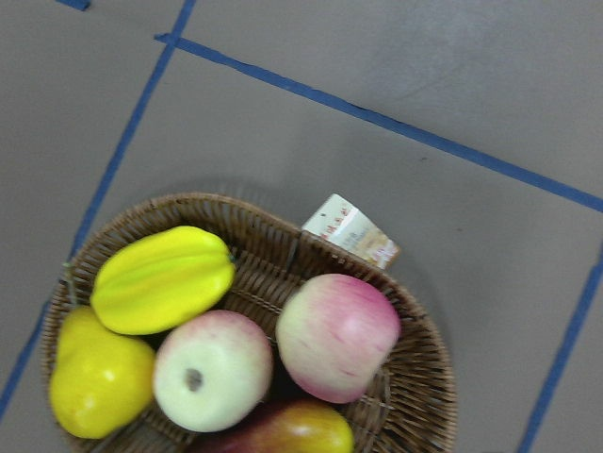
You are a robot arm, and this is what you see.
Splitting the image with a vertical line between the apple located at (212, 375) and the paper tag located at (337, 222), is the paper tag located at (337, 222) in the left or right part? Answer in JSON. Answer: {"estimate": "right"}
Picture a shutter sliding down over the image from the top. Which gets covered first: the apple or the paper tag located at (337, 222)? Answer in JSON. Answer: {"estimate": "the paper tag"}
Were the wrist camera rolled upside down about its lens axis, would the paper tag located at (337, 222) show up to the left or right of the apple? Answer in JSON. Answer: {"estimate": "left"}
